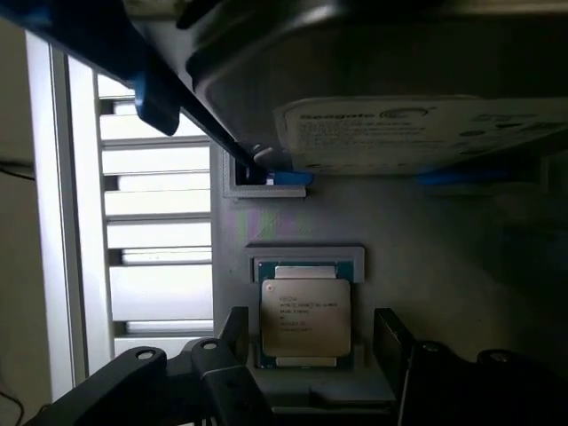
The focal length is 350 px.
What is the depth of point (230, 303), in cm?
17.9
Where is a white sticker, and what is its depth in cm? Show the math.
Location: (343, 135)
Opposite edges: (280, 137), (555, 133)
Apparent size = √((555 − 280)² + (137 − 133)²) = 275 px
Actual size ≈ 6.1 cm
Depth = focal length × actual size ÷ apparent size = 350 × 6.1 ÷ 275 = 7.8 cm
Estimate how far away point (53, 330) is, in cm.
18.8
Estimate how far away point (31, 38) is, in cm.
18.1
